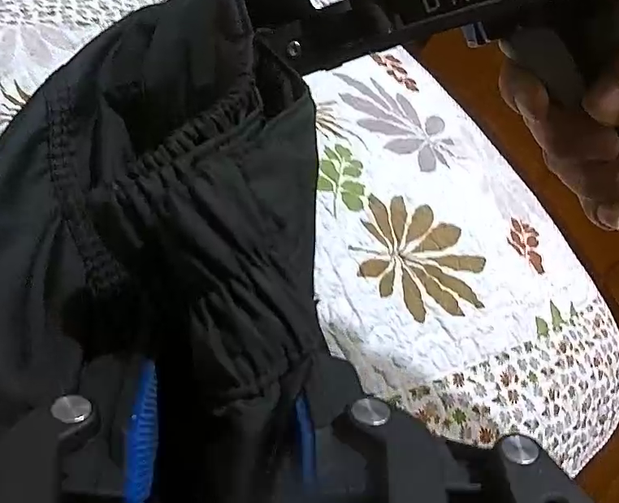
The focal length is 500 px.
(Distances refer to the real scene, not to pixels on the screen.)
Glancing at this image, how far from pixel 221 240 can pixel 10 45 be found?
438mm

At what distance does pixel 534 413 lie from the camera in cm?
37.4

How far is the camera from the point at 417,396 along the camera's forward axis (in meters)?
0.332

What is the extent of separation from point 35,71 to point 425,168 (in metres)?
0.394

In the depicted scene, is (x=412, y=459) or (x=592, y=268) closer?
(x=412, y=459)

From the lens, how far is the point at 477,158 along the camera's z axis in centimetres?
58.0

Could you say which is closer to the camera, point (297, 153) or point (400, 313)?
point (297, 153)

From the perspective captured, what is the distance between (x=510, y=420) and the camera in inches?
14.17

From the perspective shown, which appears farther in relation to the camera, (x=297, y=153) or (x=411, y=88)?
(x=411, y=88)

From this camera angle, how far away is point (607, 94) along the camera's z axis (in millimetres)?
126

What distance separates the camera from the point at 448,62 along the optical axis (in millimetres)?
1648

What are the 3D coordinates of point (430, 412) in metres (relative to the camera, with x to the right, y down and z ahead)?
(0.086, 0.112, 0.329)

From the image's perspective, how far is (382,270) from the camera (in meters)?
0.388

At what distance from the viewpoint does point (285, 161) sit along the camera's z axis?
0.359 ft

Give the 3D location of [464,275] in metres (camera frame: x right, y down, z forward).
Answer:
(0.137, 0.023, 0.427)

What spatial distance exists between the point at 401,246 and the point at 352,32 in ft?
0.995

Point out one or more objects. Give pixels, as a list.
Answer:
- black pants (186, 249)

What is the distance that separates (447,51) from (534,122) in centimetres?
168.3
